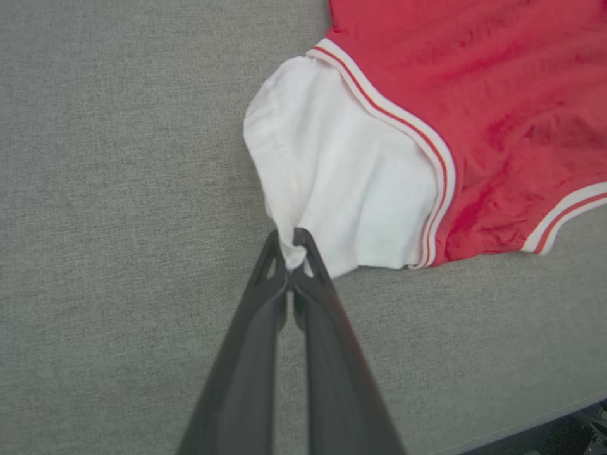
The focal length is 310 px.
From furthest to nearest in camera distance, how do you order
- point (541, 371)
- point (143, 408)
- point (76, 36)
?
point (541, 371) > point (76, 36) > point (143, 408)

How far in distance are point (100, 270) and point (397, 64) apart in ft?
0.681

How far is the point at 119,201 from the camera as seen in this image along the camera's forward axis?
0.496 ft

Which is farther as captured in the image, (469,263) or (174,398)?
(469,263)

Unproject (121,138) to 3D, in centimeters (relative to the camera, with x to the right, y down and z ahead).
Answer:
(-9.9, -4.9, 15.7)

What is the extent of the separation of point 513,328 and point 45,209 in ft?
0.877

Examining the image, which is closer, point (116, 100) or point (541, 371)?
point (116, 100)

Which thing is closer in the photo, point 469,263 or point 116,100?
point 116,100

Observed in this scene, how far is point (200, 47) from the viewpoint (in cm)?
17.8

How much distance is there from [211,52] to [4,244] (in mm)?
153

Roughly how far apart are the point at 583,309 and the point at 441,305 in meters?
0.101

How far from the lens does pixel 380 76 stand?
0.187 metres

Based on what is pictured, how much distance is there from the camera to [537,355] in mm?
191

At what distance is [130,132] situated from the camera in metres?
0.159

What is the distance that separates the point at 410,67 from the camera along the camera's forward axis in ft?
0.638

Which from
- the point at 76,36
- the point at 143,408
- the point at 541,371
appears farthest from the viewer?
the point at 541,371

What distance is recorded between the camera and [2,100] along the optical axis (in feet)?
0.488

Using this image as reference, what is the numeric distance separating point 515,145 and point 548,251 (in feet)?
0.226

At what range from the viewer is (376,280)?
17.5 centimetres

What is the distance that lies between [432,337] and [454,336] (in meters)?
0.014

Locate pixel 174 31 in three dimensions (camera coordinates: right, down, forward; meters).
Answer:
(-0.079, -0.121, 0.177)

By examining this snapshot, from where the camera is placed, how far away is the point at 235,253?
160 mm

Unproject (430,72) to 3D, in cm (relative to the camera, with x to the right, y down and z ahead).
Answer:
(8.0, -9.9, 19.7)
